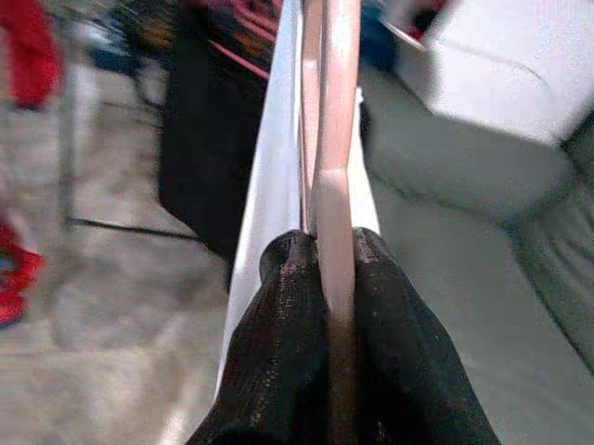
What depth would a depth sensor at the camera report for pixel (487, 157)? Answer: 31.4 in
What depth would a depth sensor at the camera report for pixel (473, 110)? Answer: 32.2 in
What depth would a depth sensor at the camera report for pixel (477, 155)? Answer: 31.4 in
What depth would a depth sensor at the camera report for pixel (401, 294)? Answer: 2.5 in
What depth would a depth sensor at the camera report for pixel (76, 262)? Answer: 39.2 in
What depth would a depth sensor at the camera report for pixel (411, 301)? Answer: 2.5 in
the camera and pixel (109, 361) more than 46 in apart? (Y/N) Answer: N
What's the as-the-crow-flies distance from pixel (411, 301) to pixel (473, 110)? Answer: 34.4 in
